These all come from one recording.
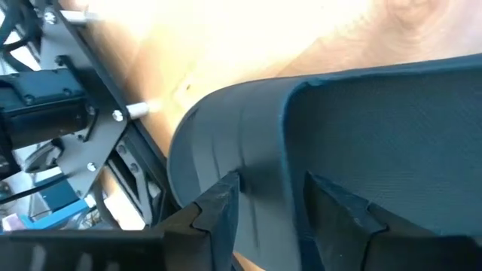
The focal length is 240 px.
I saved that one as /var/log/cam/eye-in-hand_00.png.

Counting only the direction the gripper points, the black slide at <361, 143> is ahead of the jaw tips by 16 millimeters.
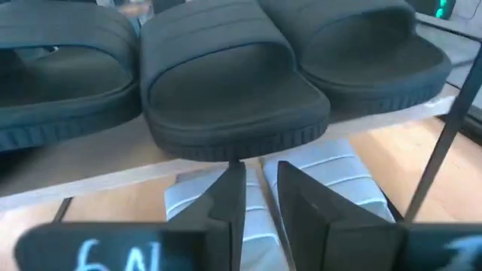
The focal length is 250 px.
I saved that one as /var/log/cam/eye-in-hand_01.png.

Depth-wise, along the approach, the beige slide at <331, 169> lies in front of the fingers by 107 millimeters.
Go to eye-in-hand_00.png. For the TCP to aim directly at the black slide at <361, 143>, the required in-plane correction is 49 millimeters to the right and 11 millimeters up.
